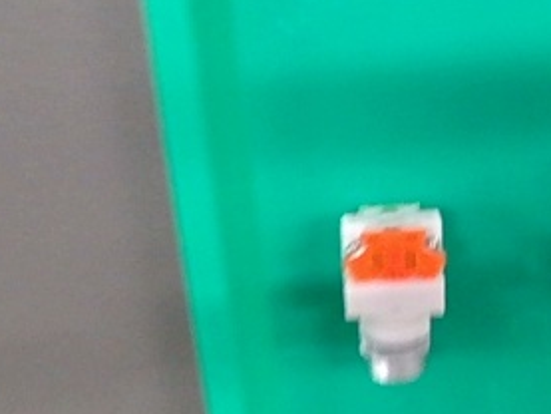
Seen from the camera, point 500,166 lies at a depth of 11.3 in.
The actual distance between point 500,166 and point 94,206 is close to 6.2 in.
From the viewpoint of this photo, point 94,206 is 12.1 in away.
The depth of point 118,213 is 12.1 in.
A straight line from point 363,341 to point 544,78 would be 4.7 in long.
